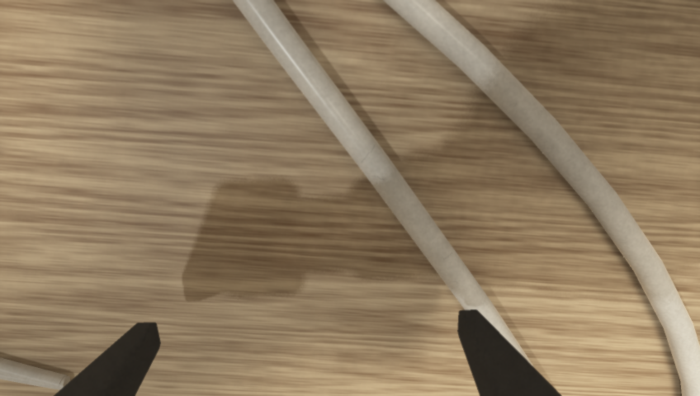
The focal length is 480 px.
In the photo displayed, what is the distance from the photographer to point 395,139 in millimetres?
113

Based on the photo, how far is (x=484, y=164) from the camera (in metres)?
0.12

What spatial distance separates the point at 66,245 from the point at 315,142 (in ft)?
0.22

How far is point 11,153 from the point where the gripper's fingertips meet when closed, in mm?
80

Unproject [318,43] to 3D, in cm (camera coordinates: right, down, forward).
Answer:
(-0.7, -3.4, 10.6)

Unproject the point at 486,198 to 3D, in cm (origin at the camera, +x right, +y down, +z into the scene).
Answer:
(3.4, 0.0, 11.9)

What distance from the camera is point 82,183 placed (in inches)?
4.50

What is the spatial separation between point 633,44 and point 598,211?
3.9 centimetres

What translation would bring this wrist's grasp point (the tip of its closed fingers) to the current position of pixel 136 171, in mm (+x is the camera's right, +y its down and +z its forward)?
(-41, -36, 3)

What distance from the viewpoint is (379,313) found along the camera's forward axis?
0.13 meters

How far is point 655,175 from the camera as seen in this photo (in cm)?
11.8

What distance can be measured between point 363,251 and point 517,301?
45mm

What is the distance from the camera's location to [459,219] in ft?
0.40

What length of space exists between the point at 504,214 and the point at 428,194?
2.0cm

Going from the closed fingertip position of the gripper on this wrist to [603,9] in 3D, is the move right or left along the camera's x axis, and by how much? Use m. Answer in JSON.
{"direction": "right", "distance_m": 0.065}

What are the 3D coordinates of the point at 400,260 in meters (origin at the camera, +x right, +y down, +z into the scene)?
(0.013, 0.016, 0.124)

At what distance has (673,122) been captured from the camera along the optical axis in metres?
0.11

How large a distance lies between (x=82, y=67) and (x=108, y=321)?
0.214 feet

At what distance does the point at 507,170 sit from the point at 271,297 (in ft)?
0.22

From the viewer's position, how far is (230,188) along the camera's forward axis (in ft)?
0.38

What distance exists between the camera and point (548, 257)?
0.12 m
